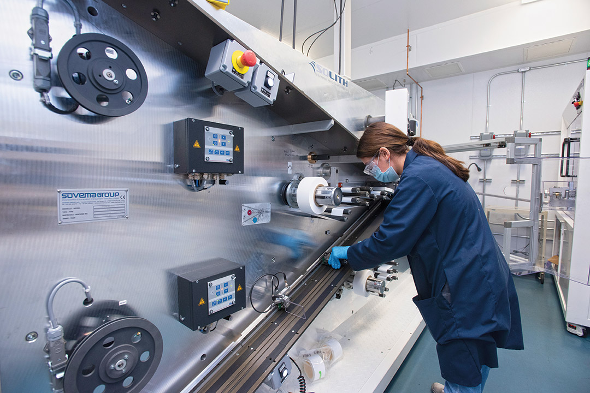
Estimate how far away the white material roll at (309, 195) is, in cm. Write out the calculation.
Endpoints: (312, 176), (312, 214)
Physical size ≈ 17.0 cm
Apparent size = 214 − 176 = 38 px
Focal length ≈ 270 px
Distance = focal length × physical size / apparent size = 270 × 17.0 / 38 = 120.8 cm
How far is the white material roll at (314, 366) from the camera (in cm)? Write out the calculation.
Endpoints: (310, 355), (317, 380)
Physical size ≈ 12.5 cm
Apparent size = √((317 − 310)² + (380 − 355)²) = 26 px
Distance = focal length × physical size / apparent size = 270 × 12.5 / 26 = 129.8 cm
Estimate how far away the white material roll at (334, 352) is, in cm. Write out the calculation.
Endpoints: (329, 338), (337, 361)
Physical size ≈ 13.2 cm
Apparent size = √((337 − 329)² + (361 − 338)²) = 24 px
Distance = focal length × physical size / apparent size = 270 × 13.2 / 24 = 148.5 cm
